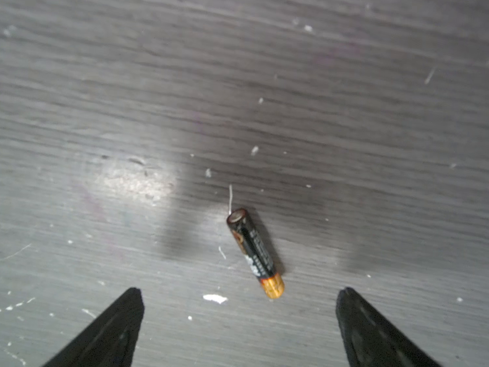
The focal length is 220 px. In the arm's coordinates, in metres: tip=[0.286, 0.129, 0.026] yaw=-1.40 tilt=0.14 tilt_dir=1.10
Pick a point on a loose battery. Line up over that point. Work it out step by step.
Loose battery: at (255, 253)
Where the gripper would land: (242, 267)
Gap right in the picture ≈ 0.007 m
Gap up in the picture ≈ 0.017 m
Picture right, in the arm's axes = (cos(yaw), sin(yaw)) = (cos(-1.40), sin(-1.40)) = (0.170, -0.985)
Picture up, in the arm's axes = (-sin(yaw), cos(yaw)) = (0.985, 0.170)
Move = gap right × picture right + gap up × picture up = 0.007 × (0.170, -0.985) + 0.017 × (0.985, 0.170) = (0.018, -0.004) m
Goal = tip + move = (0.286, 0.129) + (0.018, -0.004) = (0.304, 0.125) m
Distance to move = √(0.018² + (-0.004)²) = 0.018 m
Already lined up (within 0.02 m)? 0.018 < 0.02, so yes
